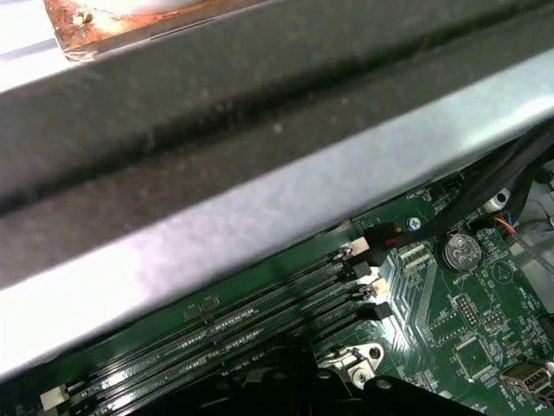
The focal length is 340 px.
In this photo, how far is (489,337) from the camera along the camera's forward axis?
175 mm

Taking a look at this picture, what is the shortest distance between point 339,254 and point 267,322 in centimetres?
4.8

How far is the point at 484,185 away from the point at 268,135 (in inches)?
4.85

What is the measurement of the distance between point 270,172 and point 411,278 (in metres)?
0.172

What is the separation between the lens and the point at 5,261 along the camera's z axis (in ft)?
0.075

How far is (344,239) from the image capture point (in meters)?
0.178

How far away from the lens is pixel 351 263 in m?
0.164

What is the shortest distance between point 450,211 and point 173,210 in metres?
0.134

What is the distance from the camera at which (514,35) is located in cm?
3.1

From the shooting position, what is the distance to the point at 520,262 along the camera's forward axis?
0.204 meters

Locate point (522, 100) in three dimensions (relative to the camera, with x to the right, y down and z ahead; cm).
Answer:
(2.2, -1.0, 3.1)

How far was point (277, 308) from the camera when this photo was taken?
0.547 ft

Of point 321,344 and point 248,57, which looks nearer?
point 248,57

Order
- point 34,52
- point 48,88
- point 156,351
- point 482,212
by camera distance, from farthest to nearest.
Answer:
point 34,52 > point 482,212 > point 156,351 > point 48,88

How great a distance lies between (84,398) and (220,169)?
0.552 feet

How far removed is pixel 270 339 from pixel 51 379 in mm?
99

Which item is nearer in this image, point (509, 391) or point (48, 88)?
point (48, 88)

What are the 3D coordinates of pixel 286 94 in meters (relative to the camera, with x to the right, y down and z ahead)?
(0.001, -0.009, 0.027)

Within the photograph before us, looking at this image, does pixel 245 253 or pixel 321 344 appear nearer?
pixel 245 253

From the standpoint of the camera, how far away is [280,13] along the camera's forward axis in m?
0.028

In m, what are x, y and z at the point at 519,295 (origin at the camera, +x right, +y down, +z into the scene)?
(0.130, 0.045, 0.182)

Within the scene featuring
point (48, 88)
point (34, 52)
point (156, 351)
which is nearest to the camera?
point (48, 88)

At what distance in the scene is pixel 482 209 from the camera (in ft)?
0.628
